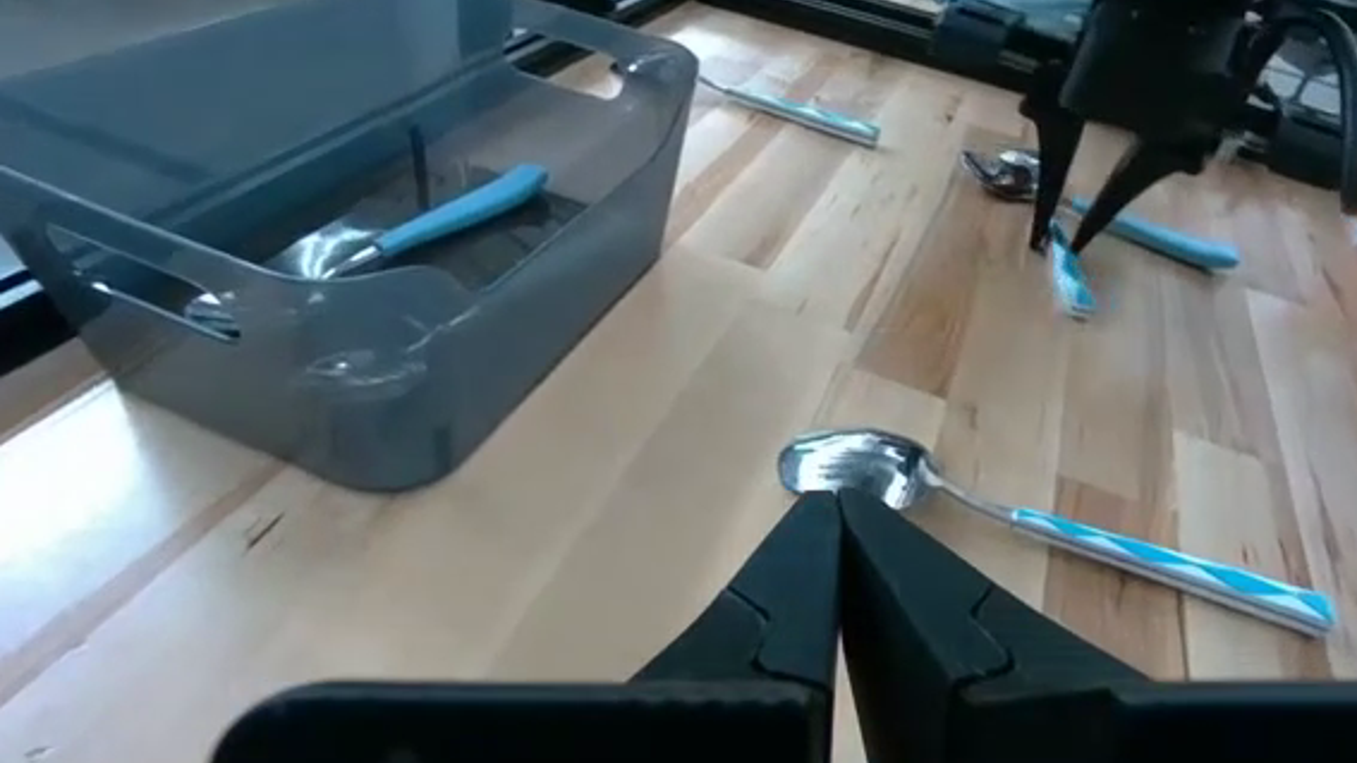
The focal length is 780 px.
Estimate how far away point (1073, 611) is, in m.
0.232
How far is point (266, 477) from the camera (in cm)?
22.1
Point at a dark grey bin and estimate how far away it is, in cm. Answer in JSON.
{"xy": [195, 144], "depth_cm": 27.0}
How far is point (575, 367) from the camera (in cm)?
27.7
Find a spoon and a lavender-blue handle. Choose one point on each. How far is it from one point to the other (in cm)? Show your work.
Spoon: at (869, 460), depth: about 25.5 cm
Lavender-blue handle: at (1295, 608), depth: about 23.5 cm
Difference across the image: about 13.5 cm
Depth difference = 25.5 - 23.5 = 2.0 cm
Distance = sqrt(difference across the image^2 + depth difference^2) = sqrt(13.5^2 + 2.0^2) = 13.6 cm
